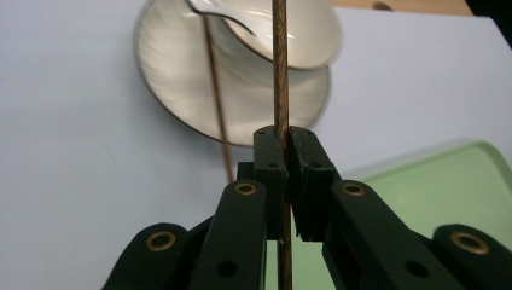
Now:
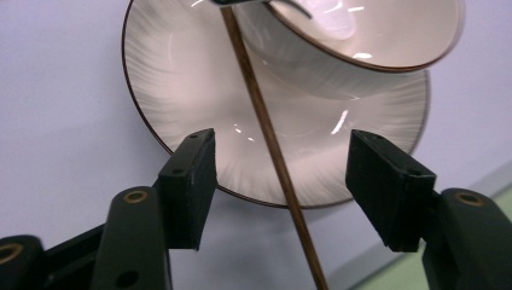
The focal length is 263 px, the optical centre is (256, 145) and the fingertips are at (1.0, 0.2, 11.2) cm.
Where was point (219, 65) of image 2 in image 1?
[196, 57]
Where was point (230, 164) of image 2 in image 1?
[190, 116]
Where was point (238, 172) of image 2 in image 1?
[195, 120]
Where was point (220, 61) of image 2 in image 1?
[198, 54]
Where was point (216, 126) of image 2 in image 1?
[188, 94]
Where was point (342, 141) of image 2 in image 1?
[269, 120]
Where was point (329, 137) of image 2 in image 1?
[260, 116]
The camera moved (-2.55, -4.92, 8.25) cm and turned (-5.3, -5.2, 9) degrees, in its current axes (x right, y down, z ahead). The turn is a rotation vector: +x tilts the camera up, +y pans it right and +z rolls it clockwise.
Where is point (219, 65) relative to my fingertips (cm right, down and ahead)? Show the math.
In image 1: (196, 57)
Lens distortion: small
Corrected for the turn = (196, 57) rotated by (5.3, 5.2, -9) degrees = (204, 40)
Parallax in y = 40 − 65 = -25 px
Pixels from centre = 40 − 145 = -105 px
Depth = (focal length × move down − pixels from centre × move ahead) / parallax = (263 × (-4.92) − (-105) × 8.25) / (-25) = (-1293.96 − (-866.25)) / (-25) = -427.71 / (-25) = 17.1 cm
Right of the camera = (x − centre x) × depth / focal length = (219 − 256) × 17.1 / 263 = -2.4 cm
Down from the camera = (y − centre y) × depth / focal length = (65 − 145) × 17.1 / 263 = -5.2 cm
Offset = (right, down, depth) − fingertips = (-2.4, -5.2, 17.1) − (1.0, 0.2, 11.2) = (-3.4, -5.4, 5.9) cm
If I closed now, would that point be between the fingertips? no
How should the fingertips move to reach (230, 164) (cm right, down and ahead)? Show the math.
In image 1: (190, 116)
Lens distortion: small
Corrected for the turn = (190, 116) rotated by (5.3, 5.2, -9) degrees = (209, 101)
Parallax in y = 101 − 164 = -63 px
Pixels from centre = 101 − 145 = -44 px
Depth = (focal length × move down − pixels from centre × move ahead) / parallax = (263 × (-4.92) − (-44) × 8.25) / (-63) = (-1293.96 − (-363)) / (-63) = -930.96 / (-63) = 14.8 cm
Right of the camera = (x − centre x) × depth / focal length = (230 − 256) × 14.8 / 263 = -1.5 cm
Down from the camera = (y − centre y) × depth / focal length = (164 − 145) × 14.8 / 263 = 1.1 cm
Offset = (right, down, depth) − fingertips = (-1.5, 1.1, 14.8) − (1.0, 0.2, 11.2) = (-2.5, 0.9, 3.6) cm
If I closed now, would that point be between the fingertips? no
